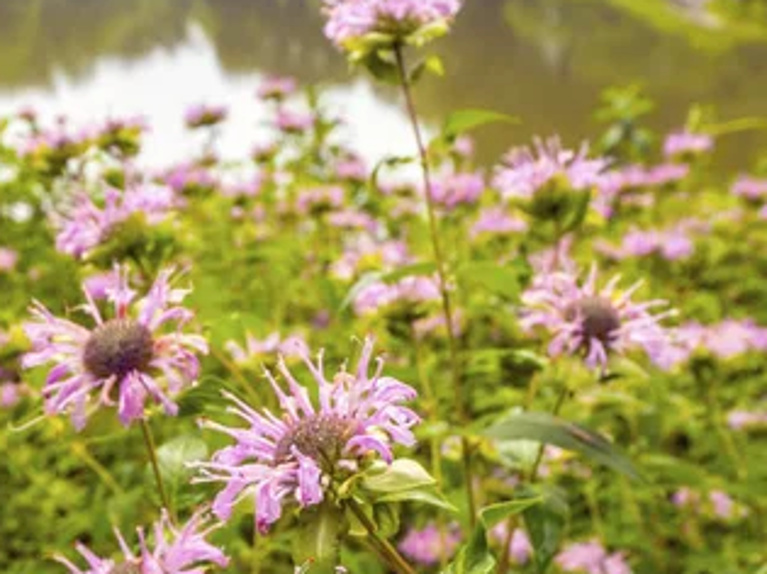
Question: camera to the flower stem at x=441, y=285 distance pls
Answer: about 39.0 cm

